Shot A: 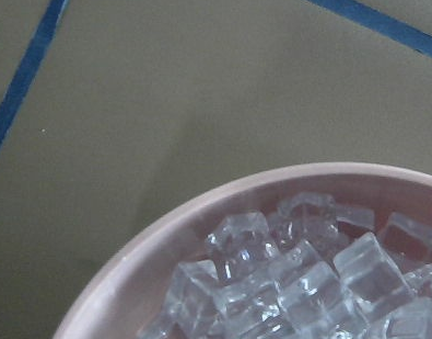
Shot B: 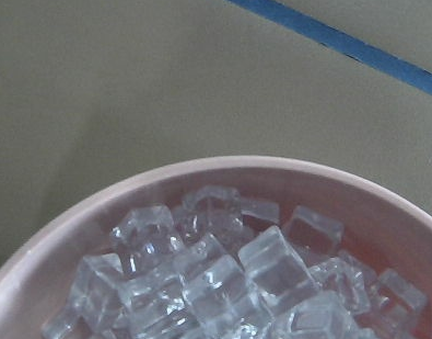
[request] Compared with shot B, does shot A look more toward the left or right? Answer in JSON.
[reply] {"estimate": "left"}
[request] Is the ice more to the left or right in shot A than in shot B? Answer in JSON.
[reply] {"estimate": "right"}
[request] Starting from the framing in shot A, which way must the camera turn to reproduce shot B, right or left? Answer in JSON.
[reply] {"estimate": "right"}
